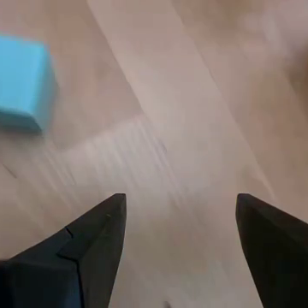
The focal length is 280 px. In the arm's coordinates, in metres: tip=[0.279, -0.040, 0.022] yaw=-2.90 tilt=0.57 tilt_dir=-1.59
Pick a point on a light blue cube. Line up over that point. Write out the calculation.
Light blue cube: pixel (4, 81)
Going straight down, the gripper lands at: (164, 204)
Gap right in the picture: about -0.070 m
Gap up in the picture: about 0.046 m
Picture right, in the arm's axes = (cos(yaw), sin(yaw)) = (cos(-2.90), sin(-2.90)) = (-0.971, -0.239)
Picture up, in the arm's axes = (-sin(yaw), cos(yaw)) = (0.239, -0.971)
Move = gap right * picture right + gap up * picture up = -0.070 * (-0.971, -0.239) + 0.046 * (0.239, -0.971) = (0.079, -0.028) m
Target = tip + move = (0.279, -0.040) + (0.079, -0.028) = (0.358, -0.068) m
Length of the move = sqrt(0.079^2 + (-0.028)^2) = 0.084 m
Already lined up (within 0.02 m)? 0.084 >= 0.02, so no
